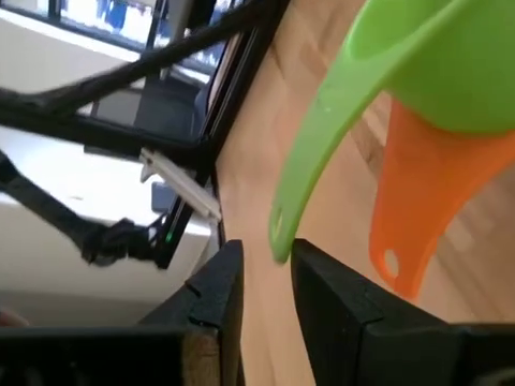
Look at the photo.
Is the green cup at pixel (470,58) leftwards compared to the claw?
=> No.
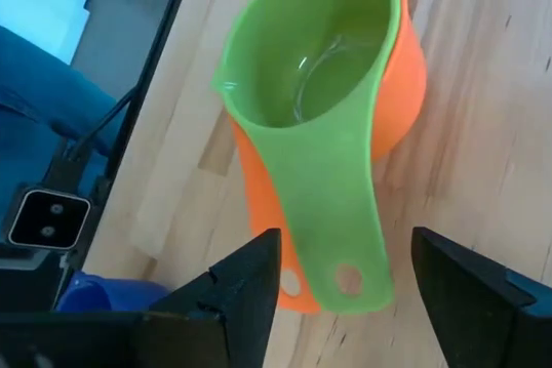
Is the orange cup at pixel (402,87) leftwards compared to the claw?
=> No.
